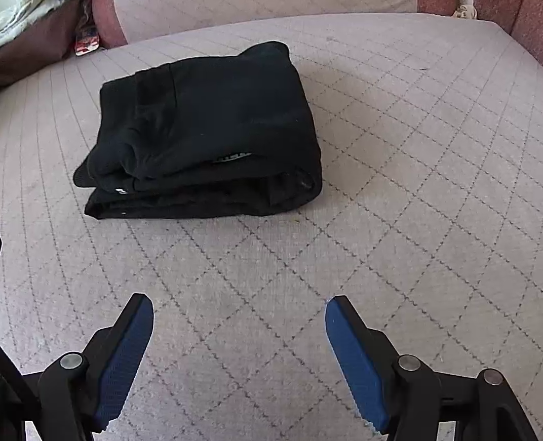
The spot at pixel (448, 330) sits 14.7 centimeters from the camera.
Depth comparison of the spot at pixel (361, 349) and the spot at pixel (164, 153): the farther is the spot at pixel (164, 153).
The camera is separated from the spot at pixel (331, 167) by 23.4 centimeters.
The image puts the spot at pixel (227, 318) at a depth of 17.2 centimeters.
The estimated distance from the spot at pixel (331, 167) to the spot at pixel (164, 153) is 12.3 centimeters.
Between the spot at pixel (362, 49) and the spot at pixel (409, 78), the one more in the foreground is the spot at pixel (409, 78).
Taking depth into account, the spot at pixel (227, 318) and the spot at pixel (362, 49) are 35.5 centimeters apart.
